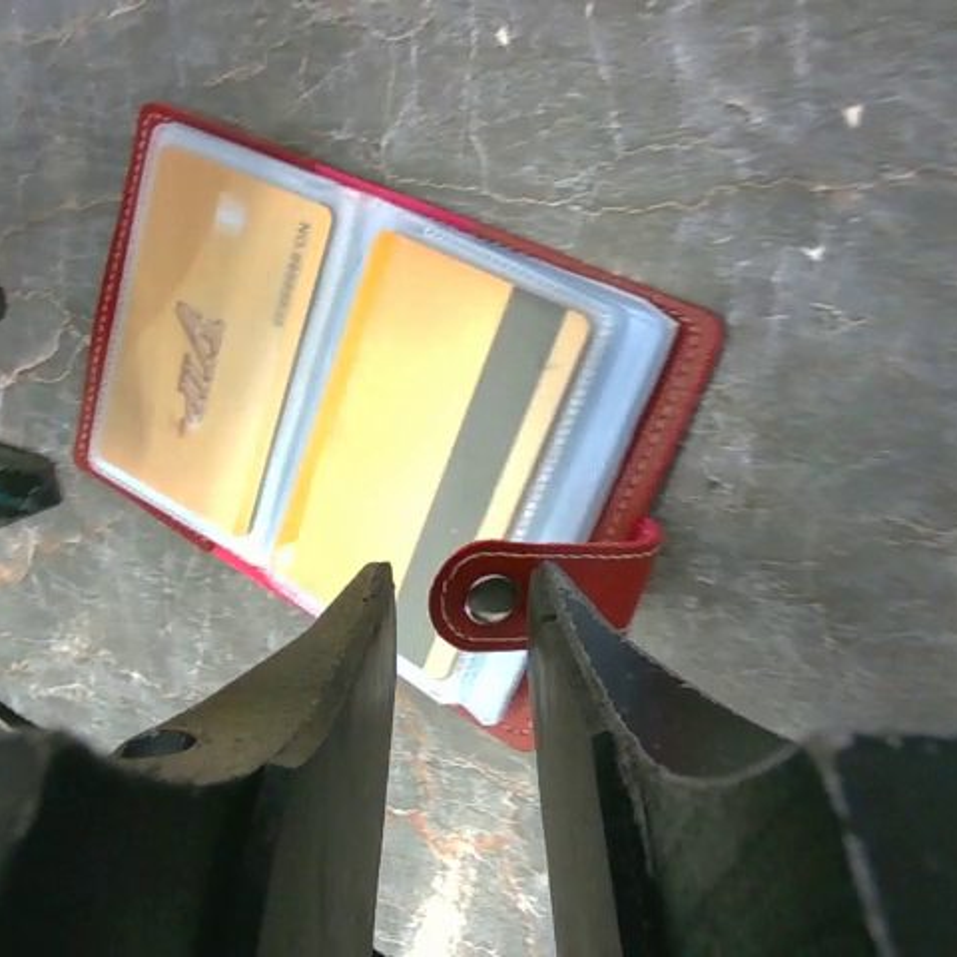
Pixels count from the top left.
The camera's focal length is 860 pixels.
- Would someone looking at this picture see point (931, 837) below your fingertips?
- Yes.
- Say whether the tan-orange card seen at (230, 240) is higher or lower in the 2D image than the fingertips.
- In the 2D image, the tan-orange card seen at (230, 240) appears higher than the fingertips.
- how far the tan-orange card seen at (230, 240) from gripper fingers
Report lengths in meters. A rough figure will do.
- 0.11 meters from the fingertips.
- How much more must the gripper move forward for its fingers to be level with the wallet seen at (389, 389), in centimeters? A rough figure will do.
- That'd be 5 centimeters.
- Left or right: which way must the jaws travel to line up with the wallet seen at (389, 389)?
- Pretty sure it's left.
